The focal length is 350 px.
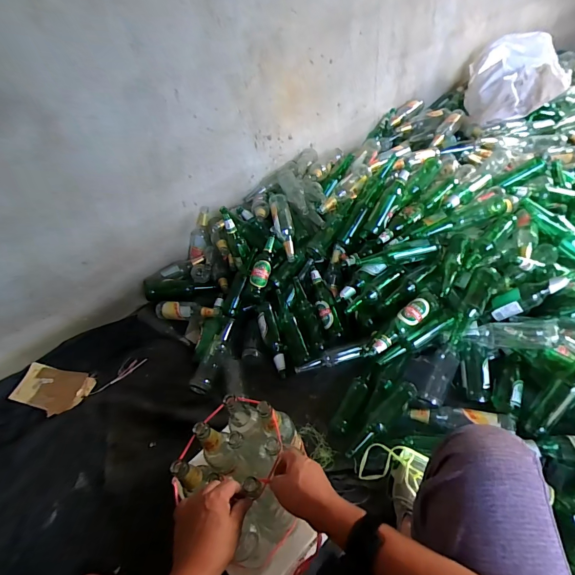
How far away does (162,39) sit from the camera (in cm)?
101.1

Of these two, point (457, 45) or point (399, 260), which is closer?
point (399, 260)

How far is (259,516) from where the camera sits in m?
0.626

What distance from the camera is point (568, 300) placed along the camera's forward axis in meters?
0.927

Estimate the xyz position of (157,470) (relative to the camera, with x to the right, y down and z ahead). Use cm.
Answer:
(-35.8, 50.4, 96.4)

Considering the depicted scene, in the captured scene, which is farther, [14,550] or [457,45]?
[457,45]

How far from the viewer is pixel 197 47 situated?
1.066 meters

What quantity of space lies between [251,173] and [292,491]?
1.169 meters

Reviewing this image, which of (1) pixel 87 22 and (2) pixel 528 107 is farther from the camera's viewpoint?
(2) pixel 528 107

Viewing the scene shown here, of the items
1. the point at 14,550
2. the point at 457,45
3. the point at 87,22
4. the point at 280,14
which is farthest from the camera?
the point at 457,45

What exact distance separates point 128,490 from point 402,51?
1.907 metres

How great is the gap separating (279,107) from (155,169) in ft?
1.710

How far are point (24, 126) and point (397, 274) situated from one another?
43.63 inches

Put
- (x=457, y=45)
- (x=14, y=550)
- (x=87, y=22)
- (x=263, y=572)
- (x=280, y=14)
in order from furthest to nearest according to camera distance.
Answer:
(x=457, y=45) → (x=280, y=14) → (x=87, y=22) → (x=14, y=550) → (x=263, y=572)

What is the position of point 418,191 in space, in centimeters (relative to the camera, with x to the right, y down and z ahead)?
(45.4, -33.4, 120.9)

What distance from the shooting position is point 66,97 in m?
0.921

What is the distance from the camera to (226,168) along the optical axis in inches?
51.41

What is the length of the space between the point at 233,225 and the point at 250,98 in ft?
1.503

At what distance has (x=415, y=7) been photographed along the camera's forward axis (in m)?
1.444

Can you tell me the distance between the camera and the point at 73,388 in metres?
1.053

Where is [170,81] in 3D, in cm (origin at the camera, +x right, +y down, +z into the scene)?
(-35.6, -62.5, 105.8)

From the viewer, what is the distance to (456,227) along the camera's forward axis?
1.098m

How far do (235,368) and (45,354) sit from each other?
59.1 centimetres
